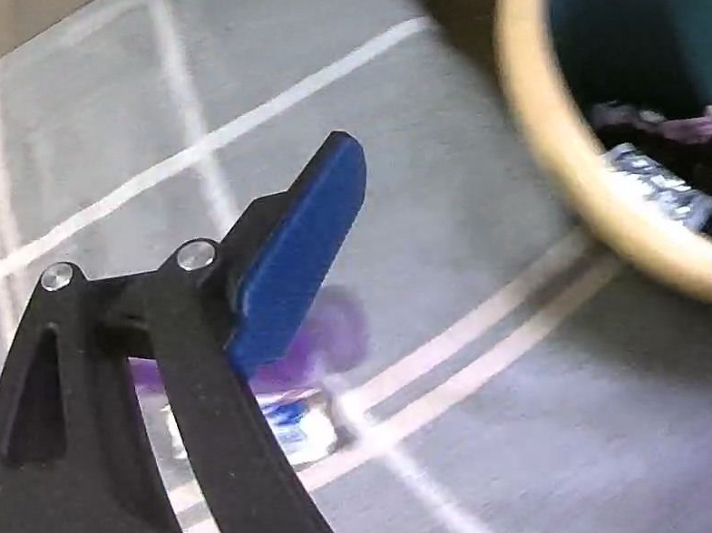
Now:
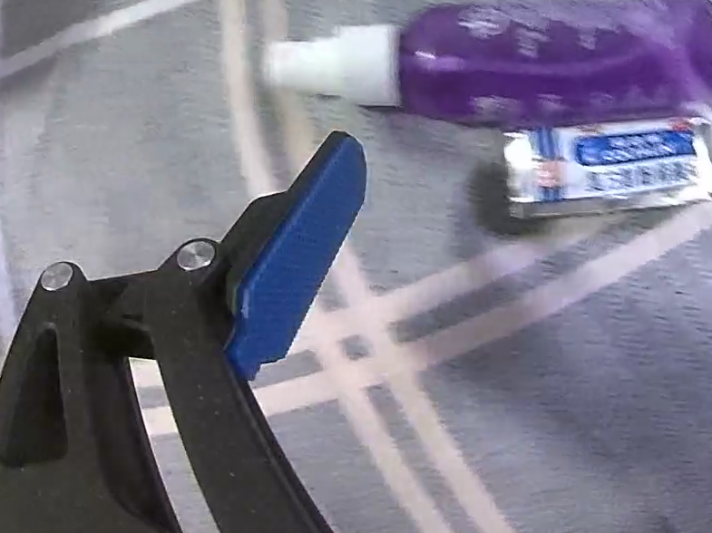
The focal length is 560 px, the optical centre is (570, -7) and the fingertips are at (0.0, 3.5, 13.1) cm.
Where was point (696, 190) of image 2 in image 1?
[311, 451]
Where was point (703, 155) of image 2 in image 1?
[318, 421]
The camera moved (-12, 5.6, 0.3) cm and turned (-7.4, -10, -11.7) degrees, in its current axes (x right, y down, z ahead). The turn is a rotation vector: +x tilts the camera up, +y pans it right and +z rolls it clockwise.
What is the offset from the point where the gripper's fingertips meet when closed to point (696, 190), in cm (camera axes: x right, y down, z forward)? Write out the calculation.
Same point in image 1: (311, 451)
Lens distortion: too large to triangulate
Depth by eye ~ 14.8 cm
Right of the camera ~ 3.5 cm
Down from the camera ~ 5.6 cm
Offset = (right, down, depth) - fingertips = (3.5, 5.6, 14.8) - (0.0, 3.5, 13.1) = (3.5, 2.1, 1.7) cm
Between the fingers? no
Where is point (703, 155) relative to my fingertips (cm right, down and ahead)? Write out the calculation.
Same point in image 1: (318, 421)
Lens distortion: too large to triangulate
Depth by eye ~ 15.2 cm
Right of the camera ~ 3.8 cm
Down from the camera ~ 4.6 cm
Offset = (right, down, depth) - fingertips = (3.8, 4.6, 15.2) - (0.0, 3.5, 13.1) = (3.8, 1.1, 2.1) cm
Between the fingers? no
